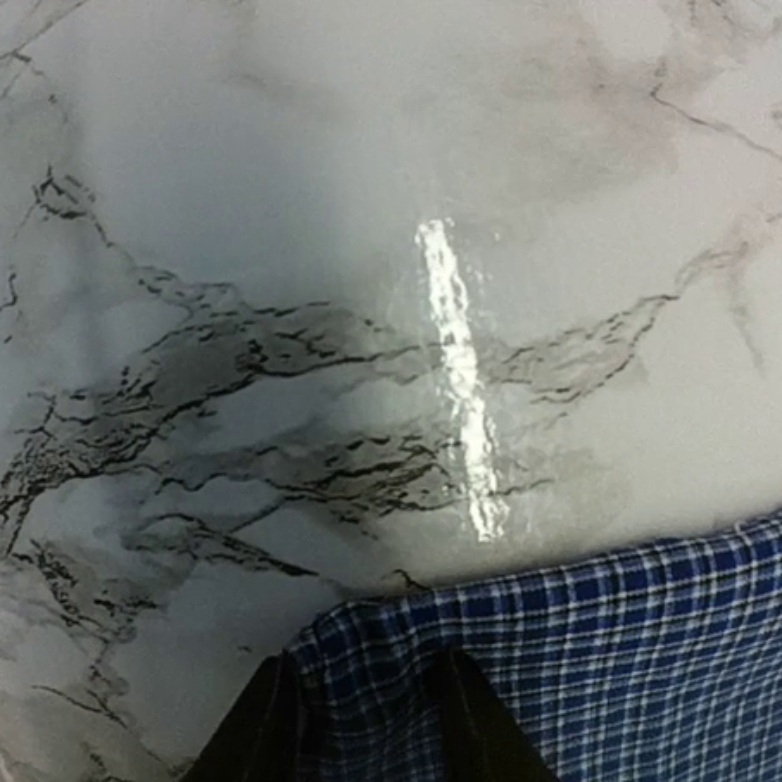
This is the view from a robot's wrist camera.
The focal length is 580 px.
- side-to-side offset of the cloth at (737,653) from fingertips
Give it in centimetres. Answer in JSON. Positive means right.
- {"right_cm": 7.5}
